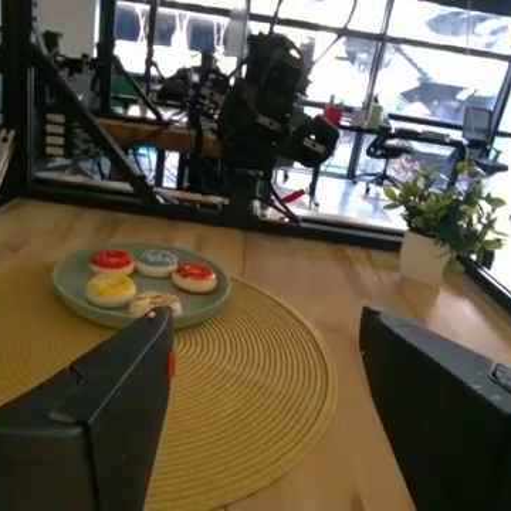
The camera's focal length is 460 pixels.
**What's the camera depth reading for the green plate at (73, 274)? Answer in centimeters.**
49.4 cm.

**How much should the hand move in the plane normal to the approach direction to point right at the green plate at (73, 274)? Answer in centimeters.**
18.3 cm to the left / 13.9 cm down.

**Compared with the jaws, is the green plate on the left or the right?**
Left.

